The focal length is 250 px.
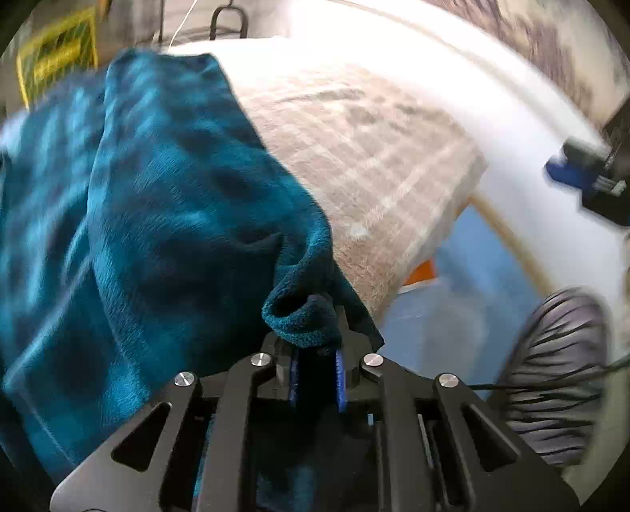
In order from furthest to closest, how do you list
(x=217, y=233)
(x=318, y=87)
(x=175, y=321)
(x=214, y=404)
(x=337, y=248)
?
(x=318, y=87)
(x=337, y=248)
(x=217, y=233)
(x=175, y=321)
(x=214, y=404)

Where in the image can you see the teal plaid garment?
(152, 221)

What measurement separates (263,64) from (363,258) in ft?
1.36

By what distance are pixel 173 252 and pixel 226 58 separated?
1.519 ft

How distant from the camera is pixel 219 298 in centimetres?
11.0

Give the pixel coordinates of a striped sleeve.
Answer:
[557,359]

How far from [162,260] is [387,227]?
170mm

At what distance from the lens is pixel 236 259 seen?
0.12 meters

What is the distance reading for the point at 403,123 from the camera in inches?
12.69

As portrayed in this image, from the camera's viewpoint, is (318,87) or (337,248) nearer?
(337,248)

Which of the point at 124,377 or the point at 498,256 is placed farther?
the point at 498,256

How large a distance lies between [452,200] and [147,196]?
296 mm

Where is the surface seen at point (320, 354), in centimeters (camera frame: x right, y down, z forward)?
(0.2, 3.9, 9.2)

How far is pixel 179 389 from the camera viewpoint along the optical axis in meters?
0.06

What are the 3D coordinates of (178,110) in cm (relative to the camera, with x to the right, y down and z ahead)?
(-11.4, -12.1, 15.7)

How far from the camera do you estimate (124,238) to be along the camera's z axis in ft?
0.32

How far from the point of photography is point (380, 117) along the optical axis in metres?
0.30

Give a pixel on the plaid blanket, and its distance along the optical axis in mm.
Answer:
[369,156], 247 mm

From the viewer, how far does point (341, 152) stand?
0.24 metres

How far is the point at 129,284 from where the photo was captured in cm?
9.1
